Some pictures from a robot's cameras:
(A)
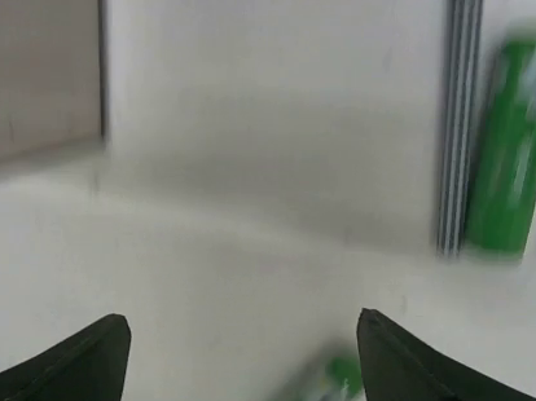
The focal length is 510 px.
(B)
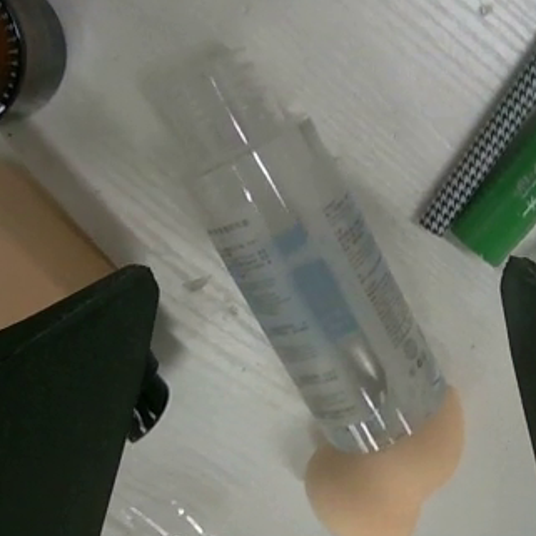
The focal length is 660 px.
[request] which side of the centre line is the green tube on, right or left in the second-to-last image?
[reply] Right.
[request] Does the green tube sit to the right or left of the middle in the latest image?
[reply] Right.
